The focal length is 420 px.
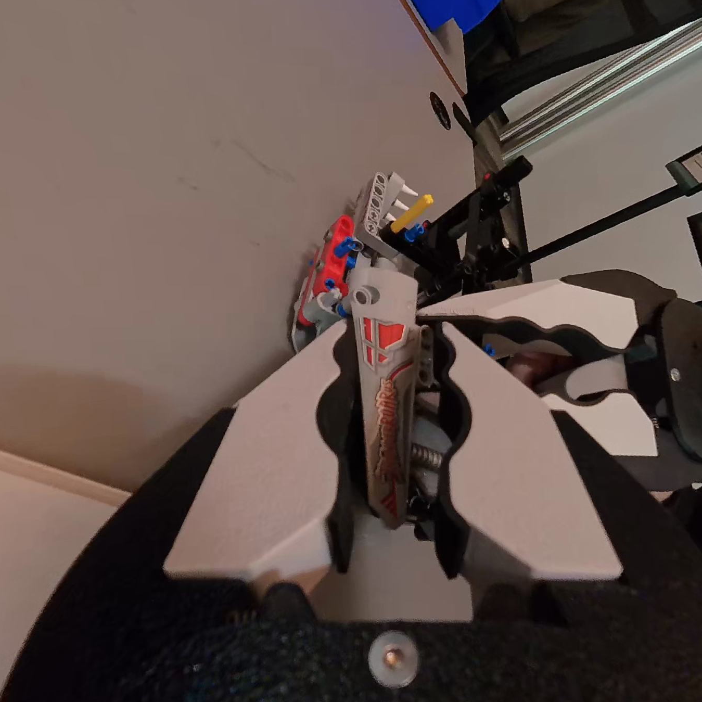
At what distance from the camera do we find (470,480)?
0.07 metres

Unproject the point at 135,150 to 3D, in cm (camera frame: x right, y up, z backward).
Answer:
(-7.1, 6.7, -15.5)

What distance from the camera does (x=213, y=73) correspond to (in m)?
0.19

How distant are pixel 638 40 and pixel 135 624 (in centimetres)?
119.6

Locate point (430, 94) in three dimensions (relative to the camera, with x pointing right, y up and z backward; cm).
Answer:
(7.5, 23.0, -38.6)

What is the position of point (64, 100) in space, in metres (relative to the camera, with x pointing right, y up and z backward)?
(-0.085, 0.075, -0.142)

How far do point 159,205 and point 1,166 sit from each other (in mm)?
40

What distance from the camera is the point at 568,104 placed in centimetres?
330.7

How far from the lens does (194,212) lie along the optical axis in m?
0.17

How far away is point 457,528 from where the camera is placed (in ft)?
0.22

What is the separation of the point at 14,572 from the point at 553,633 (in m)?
0.11

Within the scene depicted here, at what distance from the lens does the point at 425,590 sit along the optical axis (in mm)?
194

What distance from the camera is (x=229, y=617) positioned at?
58 mm

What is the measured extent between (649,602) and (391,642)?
37mm

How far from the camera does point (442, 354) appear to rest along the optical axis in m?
0.12

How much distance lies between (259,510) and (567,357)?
0.19 meters

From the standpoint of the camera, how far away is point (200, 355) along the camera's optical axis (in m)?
0.15

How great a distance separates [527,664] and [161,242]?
0.15 m
